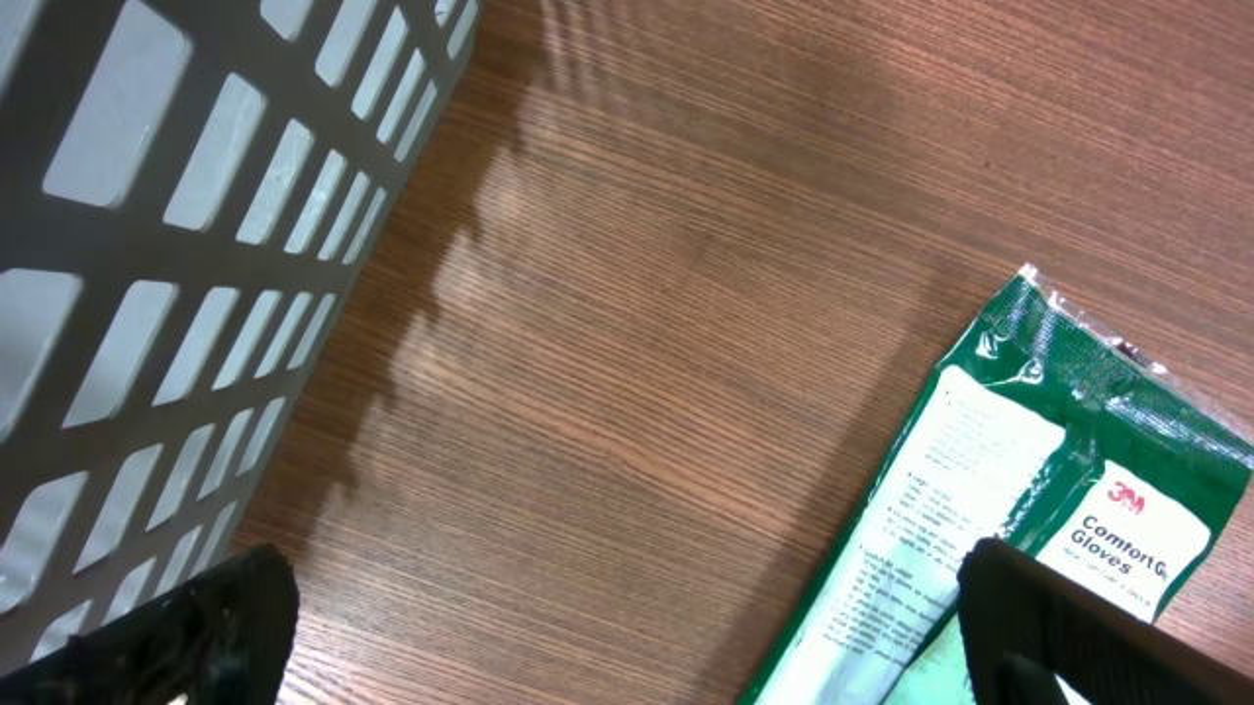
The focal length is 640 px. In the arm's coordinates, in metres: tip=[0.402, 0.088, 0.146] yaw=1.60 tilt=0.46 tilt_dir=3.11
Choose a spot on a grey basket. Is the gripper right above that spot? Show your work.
Grey basket: at (216, 124)
Going straight down, the gripper lands at: (615, 440)
Gap right in the picture ~ -0.067 m
Gap up in the picture ~ 0.071 m
Picture right, in the arm's axes = (cos(yaw), sin(yaw)) = (cos(1.60), sin(1.60)) = (-0.029, 1.000)
Picture up, in the arm's axes = (-sin(yaw), cos(yaw)) = (-1.000, -0.029)
Move = gap right * picture right + gap up * picture up = -0.067 * (-0.029, 1.000) + 0.071 * (-1.000, -0.029) = (-0.069, -0.069) m
Goal = tip + move = (0.402, 0.088) + (-0.069, -0.069) = (0.333, 0.019) m
Length of the move = sqrt((-0.069)**2 + (-0.069)**2) = 0.098 m
Lined up (within 0.02 m)? 0.098 >= 0.02, so no
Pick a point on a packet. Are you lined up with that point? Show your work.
Packet: at (1061, 453)
Going straight down, the gripper lands at: (615, 440)
Gap right in the picture ~ 0.172 m
Gap up in the picture ~ -0.002 m
Picture right, in the arm's axes = (cos(yaw), sin(yaw)) = (cos(1.60), sin(1.60)) = (-0.029, 1.000)
Picture up, in the arm's axes = (-sin(yaw), cos(yaw)) = (-1.000, -0.029)
Move = gap right * picture right + gap up * picture up = 0.172 * (-0.029, 1.000) + (-0.002) * (-1.000, -0.029) = (-0.003, 0.172) m
Goal = tip + move = (0.402, 0.088) + (-0.003, 0.172) = (0.399, 0.260) m
Length of the move = sqrt((-0.003)**2 + 0.172**2) = 0.172 m
Lined up (within 0.02 m)? 0.172 >= 0.02, so no
